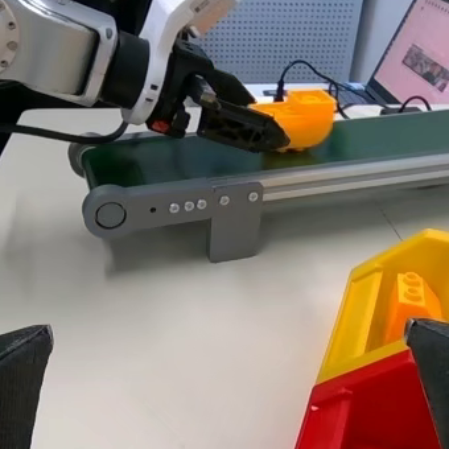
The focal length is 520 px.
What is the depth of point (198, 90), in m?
0.35
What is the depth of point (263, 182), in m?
0.40
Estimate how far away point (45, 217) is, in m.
0.48
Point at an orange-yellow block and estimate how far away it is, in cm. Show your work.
Position in the image: (412, 297)
Edge pixels: (388, 306), (441, 312)
Apparent span = √((441 − 388)² + (312 − 306)²) = 53 px
Real span ≈ 3.4 cm
Distance from the camera = focal length × real span / apparent span = 520 × 3.4 / 53 = 33.4 cm
